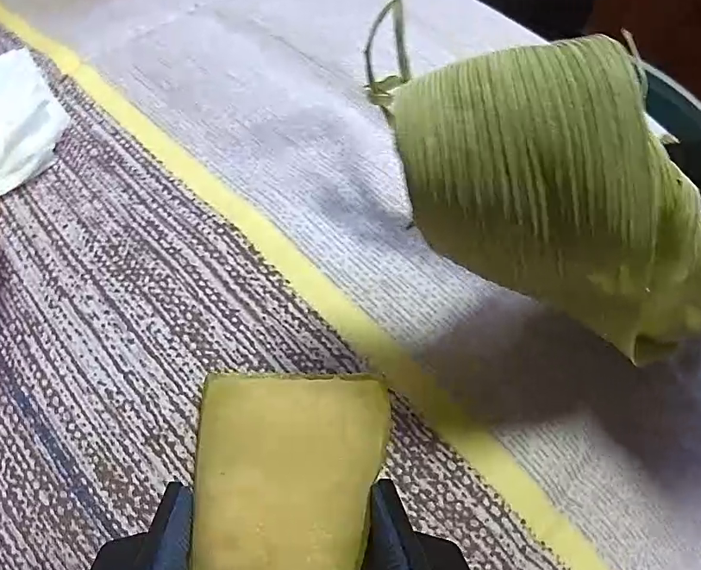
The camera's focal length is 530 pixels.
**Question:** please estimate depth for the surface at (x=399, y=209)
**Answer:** It's roughly 17.9 cm from the lens.

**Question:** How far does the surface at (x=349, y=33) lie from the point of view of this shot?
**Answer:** Looks like 24.1 cm.

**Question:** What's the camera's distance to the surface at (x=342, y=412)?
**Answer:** It's 12.5 cm away.

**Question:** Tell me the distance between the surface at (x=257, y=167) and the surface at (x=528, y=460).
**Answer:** It's about 12.9 cm.

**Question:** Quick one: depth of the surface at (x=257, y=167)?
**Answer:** Close to 18.2 cm.

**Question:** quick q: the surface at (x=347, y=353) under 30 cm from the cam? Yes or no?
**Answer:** yes

